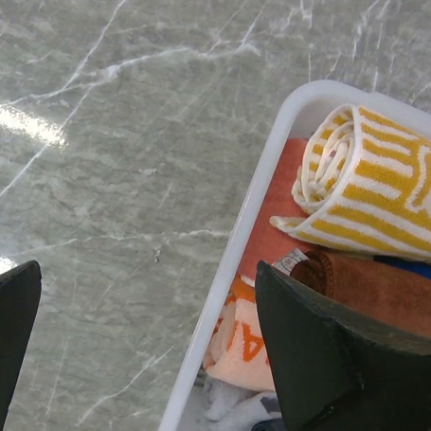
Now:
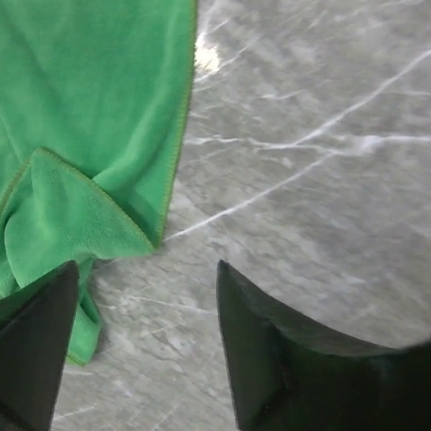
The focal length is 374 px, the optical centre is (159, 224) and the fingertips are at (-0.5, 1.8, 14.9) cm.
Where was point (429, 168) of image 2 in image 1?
[157, 74]
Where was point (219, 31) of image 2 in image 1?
out of view
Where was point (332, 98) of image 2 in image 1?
[75, 49]
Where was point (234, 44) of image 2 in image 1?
out of view
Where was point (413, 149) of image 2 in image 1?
[141, 66]
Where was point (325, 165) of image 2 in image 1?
[91, 95]
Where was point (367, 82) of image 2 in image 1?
[92, 32]
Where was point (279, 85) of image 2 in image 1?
[36, 51]
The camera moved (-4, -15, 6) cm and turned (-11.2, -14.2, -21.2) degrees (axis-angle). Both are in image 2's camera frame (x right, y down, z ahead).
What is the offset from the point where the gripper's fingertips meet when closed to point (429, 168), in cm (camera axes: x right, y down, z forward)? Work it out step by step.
Same point in image 1: (157, 74)
Lens distortion: small
With the camera's turn undone = (157, 74) rotated by (11.2, 14.2, 21.2) degrees = (334, 1)
Parallax in y = 1 − 168 = -167 px
Pixels from centre = 1 − 224 = -223 px
Depth = (focal length × move down − pixels from centre × move ahead) ÷ parallax = (374 × (-15) − (-223) × 6) ÷ (-167) = (-5610 − (-1338)) ÷ (-167) = -4272 ÷ (-167) = 25.6 cm
Right of the camera ≈ 18.8 cm
Down from the camera ≈ -3.9 cm
From the fingertips = (right, down, depth) − fingertips = (18.8, -3.9, 25.6) − (-0.5, 1.8, 14.9) = (19.3, -5.7, 10.7) cm
Is that point where the fingertips would close? no
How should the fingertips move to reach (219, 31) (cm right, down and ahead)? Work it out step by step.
Same point in image 1: out of view, so can't triangulate
Depth ≈ 26.5 cm
Right of the camera = (x − centre x) × depth ÷ focal length = (219 − 159) × 26.5 ÷ 374 = 4.3 cm
Down from the camera = (y − centre y) × depth ÷ focal length = (31 − 224) × 26.5 ÷ 374 = -13.7 cm
From the fingertips = (right, down, depth) − fingertips = (4.3, -13.7, 26.5) − (-0.5, 1.8, 14.9) = (4.8, -15.5, 11.6) cm
Is that point where the fingertips would close? no
